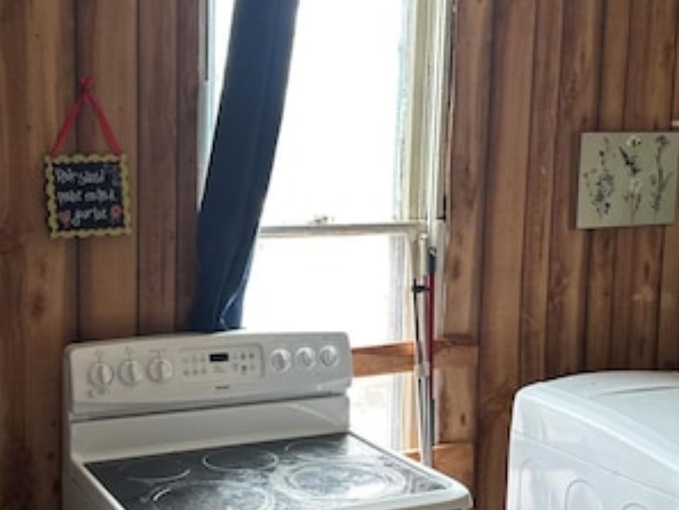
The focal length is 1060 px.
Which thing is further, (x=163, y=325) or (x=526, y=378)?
(x=526, y=378)

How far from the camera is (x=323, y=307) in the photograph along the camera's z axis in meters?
2.91

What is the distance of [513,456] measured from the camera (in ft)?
9.49

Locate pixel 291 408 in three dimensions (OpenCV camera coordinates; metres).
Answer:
(-0.12, 0.37, 2.57)

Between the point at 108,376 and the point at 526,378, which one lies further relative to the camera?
the point at 526,378

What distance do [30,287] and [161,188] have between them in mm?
384

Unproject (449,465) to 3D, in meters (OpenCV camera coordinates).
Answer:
(0.31, 0.60, 3.05)

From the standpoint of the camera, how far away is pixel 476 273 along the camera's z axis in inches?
119

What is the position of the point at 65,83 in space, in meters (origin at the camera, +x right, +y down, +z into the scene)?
(-0.62, -0.39, 2.38)

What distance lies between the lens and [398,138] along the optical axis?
9.71ft

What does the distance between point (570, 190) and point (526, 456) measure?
2.67 ft

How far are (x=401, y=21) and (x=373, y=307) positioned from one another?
2.59ft

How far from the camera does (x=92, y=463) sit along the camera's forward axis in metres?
2.33

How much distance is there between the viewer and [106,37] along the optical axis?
2.41m

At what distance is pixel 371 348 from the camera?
9.62 feet

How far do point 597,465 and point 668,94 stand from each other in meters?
1.29

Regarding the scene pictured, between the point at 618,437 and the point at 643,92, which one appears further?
the point at 643,92

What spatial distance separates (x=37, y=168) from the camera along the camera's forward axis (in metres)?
2.36

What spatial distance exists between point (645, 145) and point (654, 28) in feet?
1.15

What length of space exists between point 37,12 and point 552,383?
5.38 ft

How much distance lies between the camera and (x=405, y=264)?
118 inches
